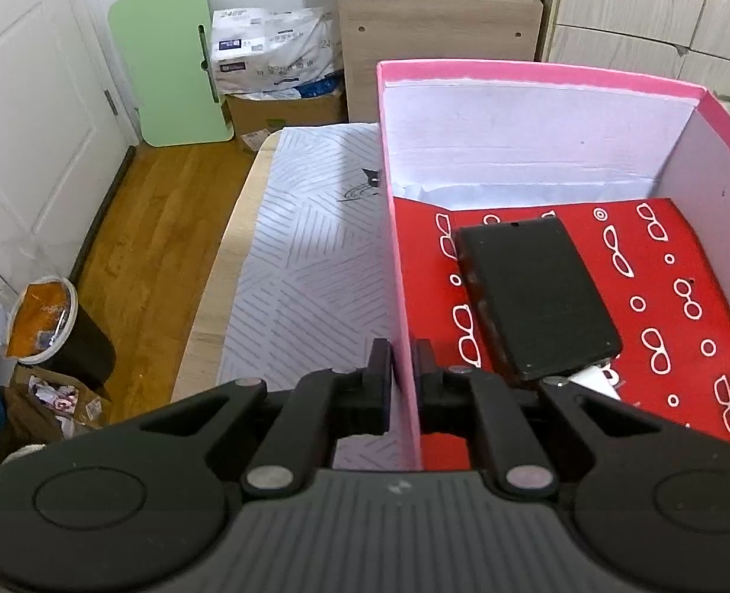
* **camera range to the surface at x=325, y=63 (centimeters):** 107.7
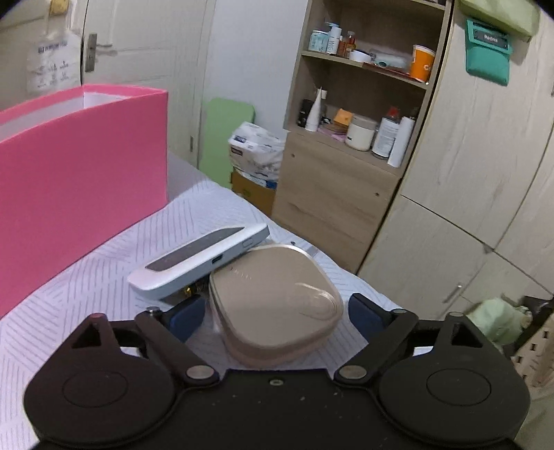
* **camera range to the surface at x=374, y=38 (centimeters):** 76.3
